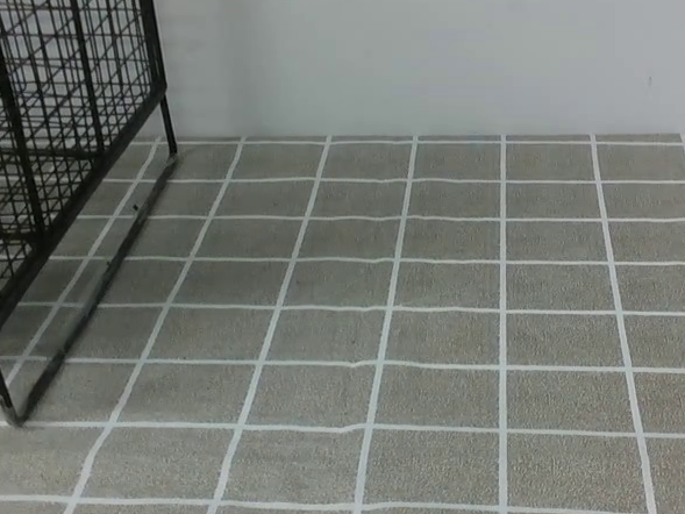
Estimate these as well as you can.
Measured from the camera, the farther of the surface at 282,319 and the surface at 171,135 is the surface at 171,135.
The surface at 436,416 is at a depth of 39.1 cm.
Of the surface at 497,147 and the surface at 152,414, the one with the larger depth is the surface at 497,147.
For the surface at 609,401 versus the surface at 192,283, closer to the camera is the surface at 609,401.
A straight line from the surface at 152,414 to the surface at 436,416 would be 11.0 cm long.
